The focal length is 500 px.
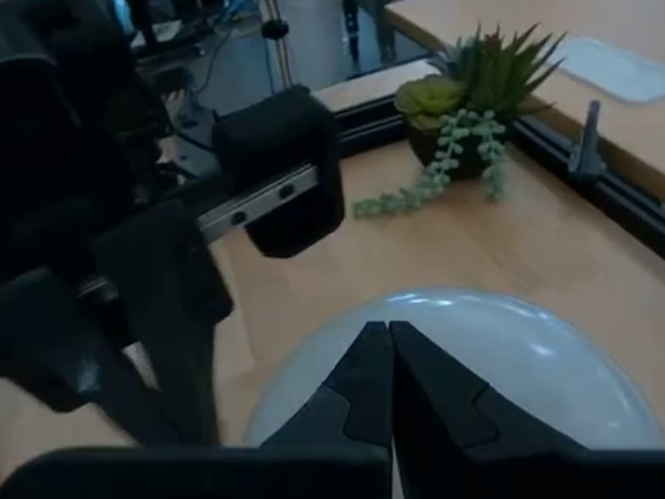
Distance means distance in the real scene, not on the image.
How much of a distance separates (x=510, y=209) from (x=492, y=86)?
0.339 ft

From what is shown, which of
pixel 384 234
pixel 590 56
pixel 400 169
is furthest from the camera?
pixel 590 56

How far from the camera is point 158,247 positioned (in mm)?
153

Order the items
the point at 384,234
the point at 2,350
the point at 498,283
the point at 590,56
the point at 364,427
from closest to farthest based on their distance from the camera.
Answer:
the point at 364,427 < the point at 2,350 < the point at 498,283 < the point at 384,234 < the point at 590,56

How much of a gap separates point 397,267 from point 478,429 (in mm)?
339

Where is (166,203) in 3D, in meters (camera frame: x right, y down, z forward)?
(-0.053, -0.015, 0.160)

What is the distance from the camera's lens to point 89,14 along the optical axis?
0.139m

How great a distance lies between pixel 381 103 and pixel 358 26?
223.0 centimetres

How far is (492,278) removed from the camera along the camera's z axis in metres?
0.373

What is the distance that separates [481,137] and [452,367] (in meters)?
0.367

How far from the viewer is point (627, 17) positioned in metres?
0.676

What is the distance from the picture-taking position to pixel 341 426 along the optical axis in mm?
63

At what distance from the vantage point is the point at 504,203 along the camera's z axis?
0.433 metres

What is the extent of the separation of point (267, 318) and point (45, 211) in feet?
0.789

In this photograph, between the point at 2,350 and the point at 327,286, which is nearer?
the point at 2,350

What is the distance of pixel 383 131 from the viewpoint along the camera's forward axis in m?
0.529

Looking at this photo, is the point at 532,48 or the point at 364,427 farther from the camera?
the point at 532,48

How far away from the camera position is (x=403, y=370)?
84mm

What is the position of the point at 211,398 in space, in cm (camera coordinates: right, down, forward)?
(-3.7, 4.5, 15.1)

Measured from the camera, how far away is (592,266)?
364mm

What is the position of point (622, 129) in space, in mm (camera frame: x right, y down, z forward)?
(281, -116, 479)

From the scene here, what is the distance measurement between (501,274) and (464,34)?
48.4cm

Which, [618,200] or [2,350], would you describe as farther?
[618,200]
